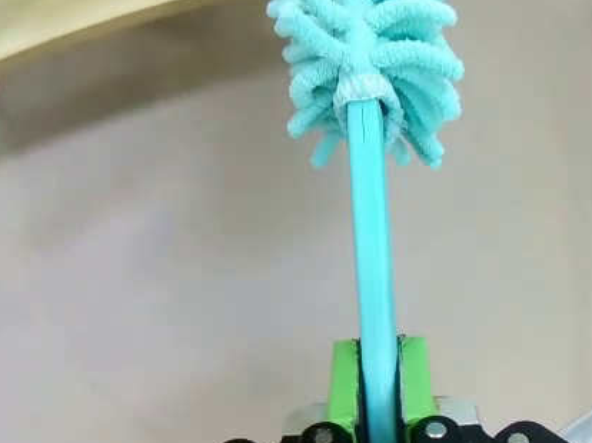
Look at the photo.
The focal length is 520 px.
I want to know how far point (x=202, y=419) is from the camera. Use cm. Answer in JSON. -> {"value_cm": 38}
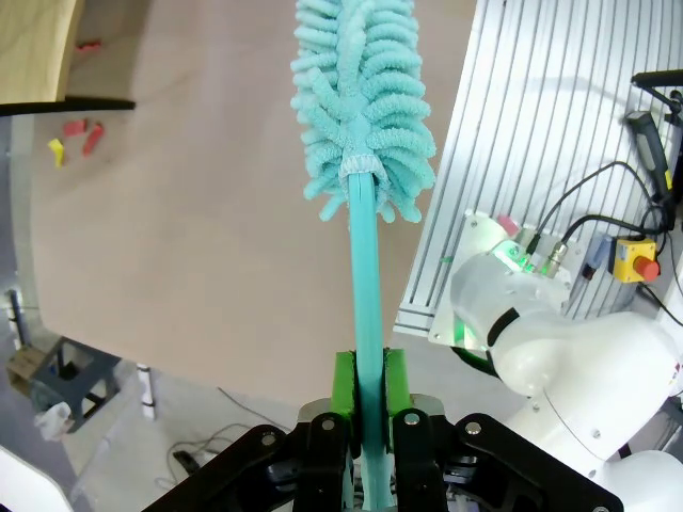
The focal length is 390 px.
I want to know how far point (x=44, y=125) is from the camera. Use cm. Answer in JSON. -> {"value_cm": 43}
